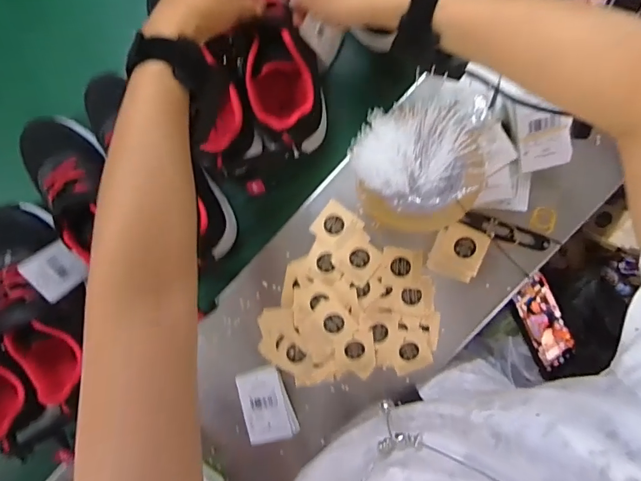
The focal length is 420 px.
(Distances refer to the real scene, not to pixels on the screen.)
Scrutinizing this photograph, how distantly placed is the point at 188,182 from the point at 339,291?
21.6cm

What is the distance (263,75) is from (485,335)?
462 millimetres

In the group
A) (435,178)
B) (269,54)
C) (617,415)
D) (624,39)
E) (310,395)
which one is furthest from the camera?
(310,395)

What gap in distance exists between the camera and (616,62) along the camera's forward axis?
253mm

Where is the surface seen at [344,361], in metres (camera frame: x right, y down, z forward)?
(0.027, 0.136, 0.470)

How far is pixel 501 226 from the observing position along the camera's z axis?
462 mm

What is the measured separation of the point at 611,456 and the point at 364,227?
1.024 feet

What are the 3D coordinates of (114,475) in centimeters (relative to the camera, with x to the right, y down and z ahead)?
(-11.7, 13.4, 23.7)

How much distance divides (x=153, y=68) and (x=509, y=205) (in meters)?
0.370

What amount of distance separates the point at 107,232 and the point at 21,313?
0.269 meters

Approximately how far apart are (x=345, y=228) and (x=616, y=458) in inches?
12.61

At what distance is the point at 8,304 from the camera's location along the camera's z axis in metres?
0.446

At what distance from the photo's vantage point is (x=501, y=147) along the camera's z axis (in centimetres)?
42.7

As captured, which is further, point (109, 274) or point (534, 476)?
point (109, 274)

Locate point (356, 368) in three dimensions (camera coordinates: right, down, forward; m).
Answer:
(0.041, 0.145, 0.473)

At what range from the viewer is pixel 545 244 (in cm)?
45.6

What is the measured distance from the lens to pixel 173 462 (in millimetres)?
253

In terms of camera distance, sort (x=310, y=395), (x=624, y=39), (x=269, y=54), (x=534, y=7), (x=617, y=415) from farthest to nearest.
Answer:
1. (x=310, y=395)
2. (x=269, y=54)
3. (x=534, y=7)
4. (x=624, y=39)
5. (x=617, y=415)

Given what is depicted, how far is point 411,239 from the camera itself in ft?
1.558

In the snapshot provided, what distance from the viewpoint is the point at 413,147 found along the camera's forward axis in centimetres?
32.1

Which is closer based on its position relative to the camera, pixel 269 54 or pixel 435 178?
pixel 435 178

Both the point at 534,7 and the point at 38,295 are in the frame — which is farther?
the point at 38,295

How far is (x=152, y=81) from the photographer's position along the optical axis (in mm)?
291
